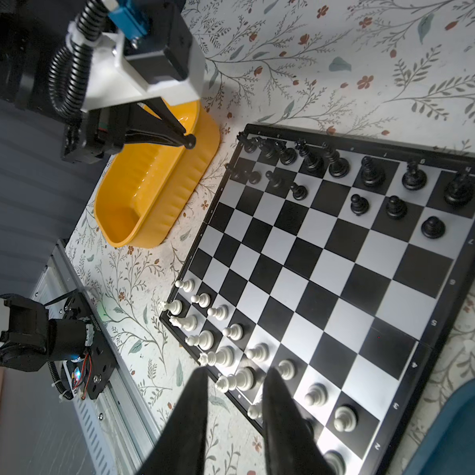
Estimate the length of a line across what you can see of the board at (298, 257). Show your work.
True size ≈ 27.6 cm
Edges: (206, 215), (451, 327)
Apparent size = √((451 − 206)² + (327 − 215)²) = 269 px
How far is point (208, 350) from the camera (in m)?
0.311
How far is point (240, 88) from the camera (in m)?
0.425
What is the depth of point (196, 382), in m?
0.083
